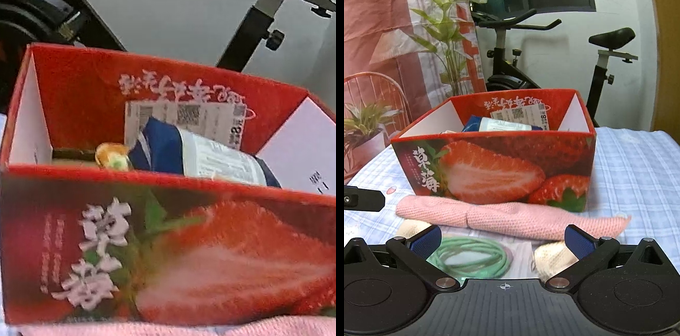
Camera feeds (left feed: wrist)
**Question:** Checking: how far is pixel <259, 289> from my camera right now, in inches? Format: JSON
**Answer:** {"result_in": 11.7}

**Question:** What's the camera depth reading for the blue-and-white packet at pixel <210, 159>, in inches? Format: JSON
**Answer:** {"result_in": 13.7}

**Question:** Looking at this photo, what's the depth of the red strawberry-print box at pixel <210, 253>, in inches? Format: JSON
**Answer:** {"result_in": 10.6}

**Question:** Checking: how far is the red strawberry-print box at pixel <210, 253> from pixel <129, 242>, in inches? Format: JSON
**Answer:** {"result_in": 2.1}

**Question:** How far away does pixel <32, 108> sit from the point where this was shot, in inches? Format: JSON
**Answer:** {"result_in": 13.9}

